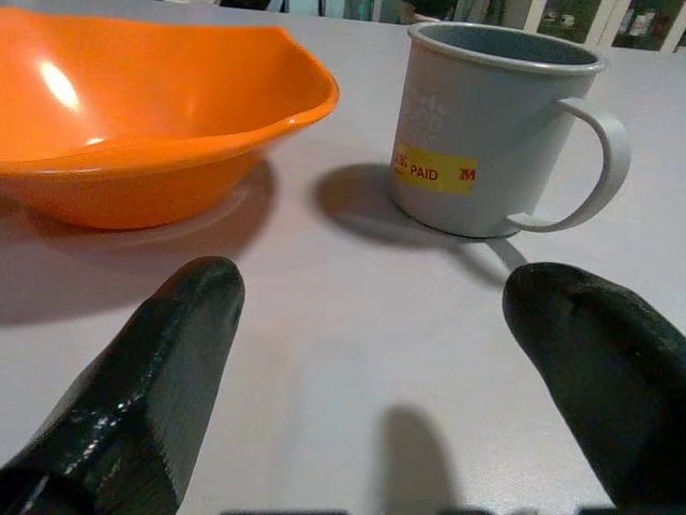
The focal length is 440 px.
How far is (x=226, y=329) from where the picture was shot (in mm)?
92

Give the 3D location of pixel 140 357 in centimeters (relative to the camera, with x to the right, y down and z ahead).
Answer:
(-2.9, 1.5, 6.2)

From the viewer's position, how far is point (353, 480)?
110 mm

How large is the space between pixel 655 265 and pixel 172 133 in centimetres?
25.7

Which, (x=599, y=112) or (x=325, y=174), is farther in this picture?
(x=325, y=174)

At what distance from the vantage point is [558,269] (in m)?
0.088

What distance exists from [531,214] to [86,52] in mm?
245

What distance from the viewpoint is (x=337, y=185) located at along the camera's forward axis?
0.233 m

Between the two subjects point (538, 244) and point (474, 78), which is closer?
point (474, 78)

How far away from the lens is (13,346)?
0.432 feet

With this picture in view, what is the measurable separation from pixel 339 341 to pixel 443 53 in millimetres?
115

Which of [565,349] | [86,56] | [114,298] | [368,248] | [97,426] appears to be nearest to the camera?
[97,426]

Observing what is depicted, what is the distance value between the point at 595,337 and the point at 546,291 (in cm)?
1.6

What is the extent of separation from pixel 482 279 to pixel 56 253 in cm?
17.0

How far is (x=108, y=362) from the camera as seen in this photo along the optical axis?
0.067m

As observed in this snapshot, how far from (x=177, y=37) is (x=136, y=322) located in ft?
0.745

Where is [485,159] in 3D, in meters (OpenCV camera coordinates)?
(0.057, -0.038, 0.175)

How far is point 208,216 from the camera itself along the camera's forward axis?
198mm

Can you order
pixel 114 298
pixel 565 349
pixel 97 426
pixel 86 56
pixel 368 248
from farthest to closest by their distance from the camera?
pixel 86 56
pixel 368 248
pixel 114 298
pixel 565 349
pixel 97 426

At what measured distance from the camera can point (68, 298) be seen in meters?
0.150

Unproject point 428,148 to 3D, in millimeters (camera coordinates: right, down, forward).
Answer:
(36, -44, 186)

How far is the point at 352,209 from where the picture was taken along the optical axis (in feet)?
0.705

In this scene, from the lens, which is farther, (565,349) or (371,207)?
(371,207)
